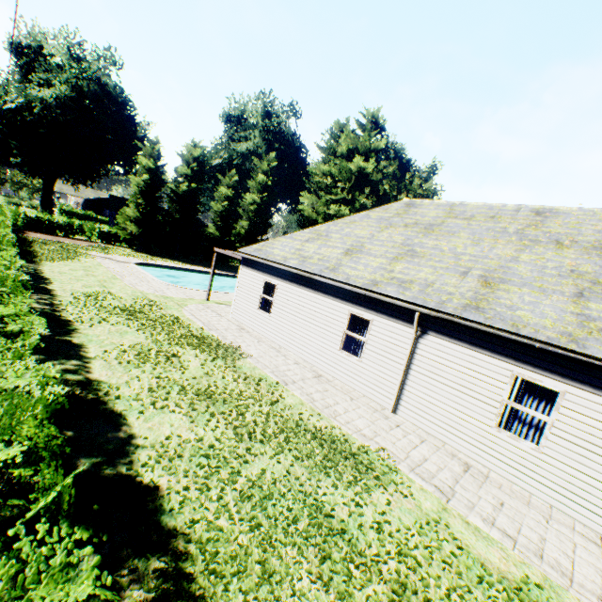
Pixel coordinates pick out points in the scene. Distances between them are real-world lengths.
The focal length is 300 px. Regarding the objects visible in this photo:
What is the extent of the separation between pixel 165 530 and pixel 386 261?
31.4 feet

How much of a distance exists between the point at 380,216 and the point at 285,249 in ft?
15.4

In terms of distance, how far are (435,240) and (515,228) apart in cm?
258

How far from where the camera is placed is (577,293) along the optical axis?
24.7 feet

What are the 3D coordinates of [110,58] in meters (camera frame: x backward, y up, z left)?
(-39.41, 31.71, 24.94)

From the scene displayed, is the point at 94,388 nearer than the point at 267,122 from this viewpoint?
Yes

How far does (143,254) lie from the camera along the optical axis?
1277 inches

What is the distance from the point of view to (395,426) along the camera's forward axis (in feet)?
27.9

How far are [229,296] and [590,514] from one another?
749 inches

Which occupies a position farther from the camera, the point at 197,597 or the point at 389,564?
the point at 389,564

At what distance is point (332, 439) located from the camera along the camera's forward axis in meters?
7.09

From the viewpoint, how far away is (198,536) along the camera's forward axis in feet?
13.5

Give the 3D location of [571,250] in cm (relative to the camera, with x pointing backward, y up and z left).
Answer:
(-884, 148, -794)

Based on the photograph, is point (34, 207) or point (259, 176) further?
point (34, 207)

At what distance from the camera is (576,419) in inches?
255

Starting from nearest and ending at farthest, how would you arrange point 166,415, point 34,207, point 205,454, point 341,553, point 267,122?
point 341,553
point 205,454
point 166,415
point 267,122
point 34,207

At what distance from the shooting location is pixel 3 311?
551 centimetres

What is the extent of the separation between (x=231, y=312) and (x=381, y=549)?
12608 millimetres

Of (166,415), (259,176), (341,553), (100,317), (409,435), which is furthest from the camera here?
(259,176)

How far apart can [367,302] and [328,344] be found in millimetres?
2245

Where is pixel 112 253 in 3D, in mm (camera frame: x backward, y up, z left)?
(-27688, 4369, 17348)

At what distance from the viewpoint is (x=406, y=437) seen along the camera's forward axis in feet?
26.4

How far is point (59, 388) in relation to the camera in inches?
142
